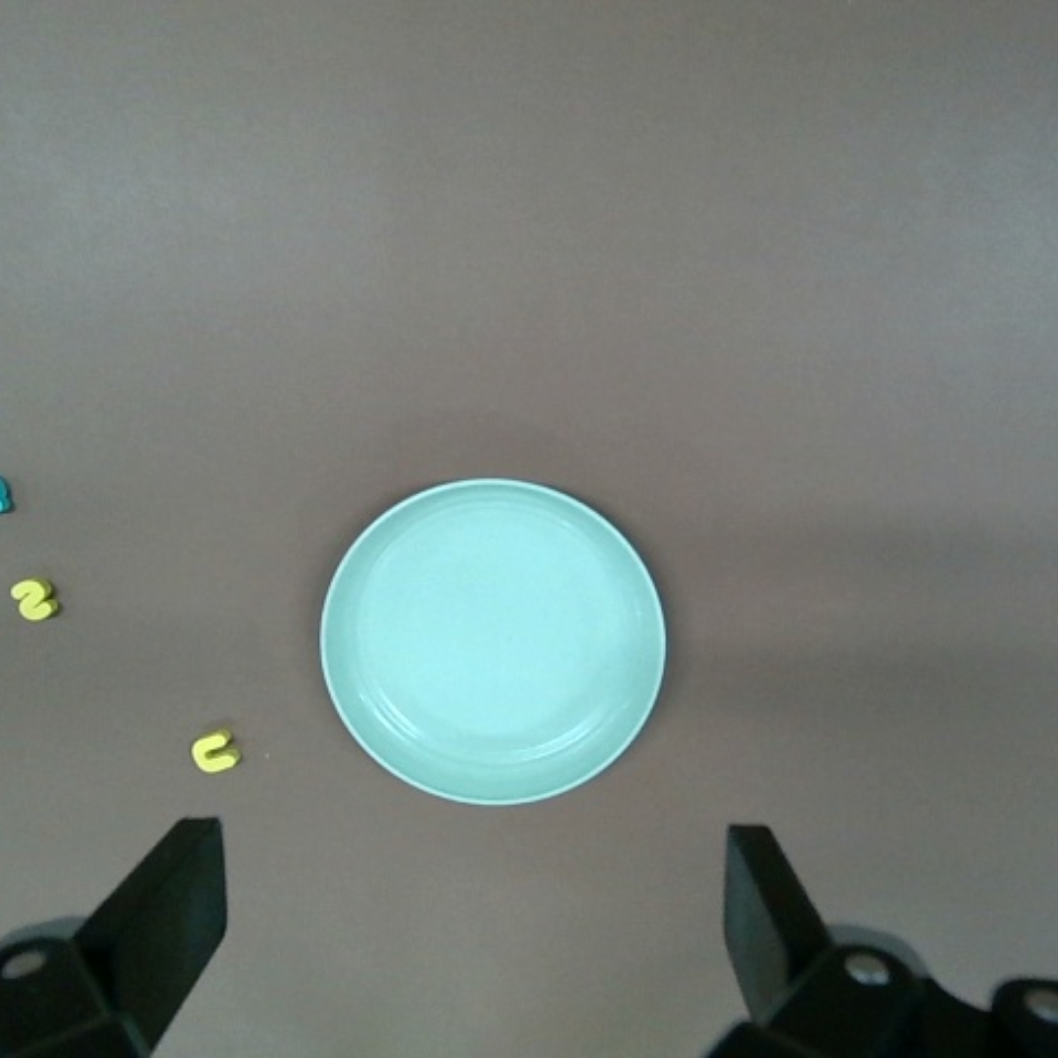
the blue plate breadth	0.196 m.
camera depth of the blue plate	0.507 m.
